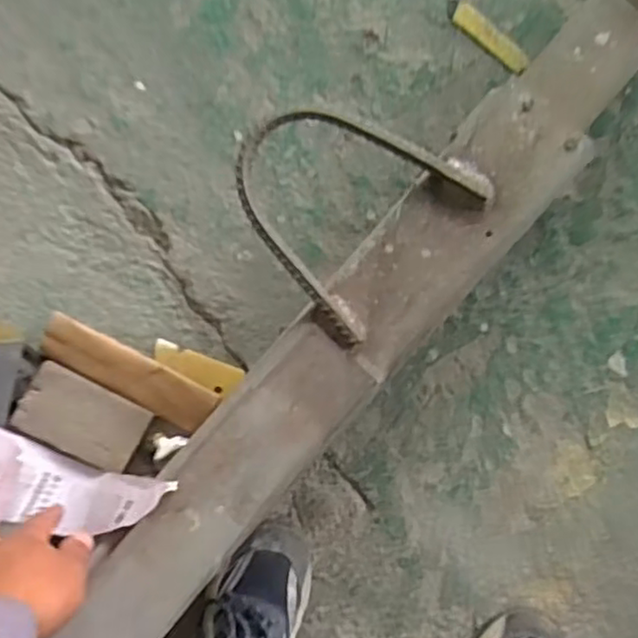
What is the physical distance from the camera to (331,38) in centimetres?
69.4

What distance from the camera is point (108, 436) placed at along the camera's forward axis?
0.720 metres

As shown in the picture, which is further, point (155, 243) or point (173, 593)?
point (155, 243)

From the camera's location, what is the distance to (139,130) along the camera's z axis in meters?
0.719

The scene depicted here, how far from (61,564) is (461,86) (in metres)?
0.569

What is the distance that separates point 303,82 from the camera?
69.9cm

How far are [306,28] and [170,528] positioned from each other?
0.497 metres

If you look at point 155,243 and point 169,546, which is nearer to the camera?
point 169,546

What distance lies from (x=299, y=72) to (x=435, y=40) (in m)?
0.142

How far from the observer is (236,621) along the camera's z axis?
0.696 meters

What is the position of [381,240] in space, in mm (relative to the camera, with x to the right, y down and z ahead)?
(55, -70, 610)

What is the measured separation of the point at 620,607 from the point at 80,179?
0.749 meters

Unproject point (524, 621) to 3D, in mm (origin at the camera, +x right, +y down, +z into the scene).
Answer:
(221, 326, 740)

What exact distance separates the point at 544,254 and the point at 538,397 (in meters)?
0.154

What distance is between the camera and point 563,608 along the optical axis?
76.2cm

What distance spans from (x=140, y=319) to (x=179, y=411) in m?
0.107

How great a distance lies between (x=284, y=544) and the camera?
727 millimetres

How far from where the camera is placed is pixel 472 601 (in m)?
0.771

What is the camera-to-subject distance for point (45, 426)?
0.715 meters

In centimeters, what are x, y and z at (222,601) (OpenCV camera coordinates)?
(-10.0, 29.0, 70.8)

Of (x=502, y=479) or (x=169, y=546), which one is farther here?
(x=502, y=479)
